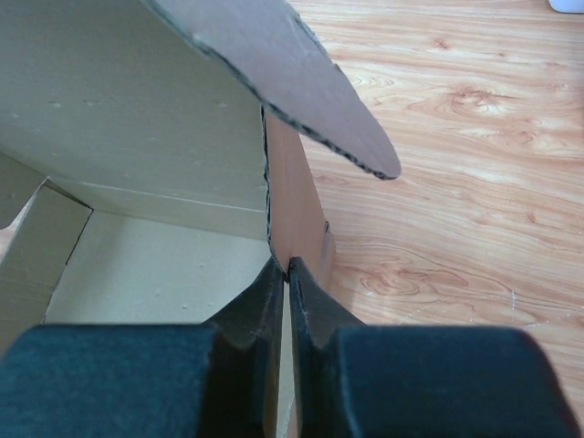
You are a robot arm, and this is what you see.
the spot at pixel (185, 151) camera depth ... 19.4 cm
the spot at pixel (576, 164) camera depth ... 29.5 cm
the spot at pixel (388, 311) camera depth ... 28.1 cm
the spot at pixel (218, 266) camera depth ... 31.4 cm
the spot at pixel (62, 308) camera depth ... 32.5 cm
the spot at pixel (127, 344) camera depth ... 3.3 cm
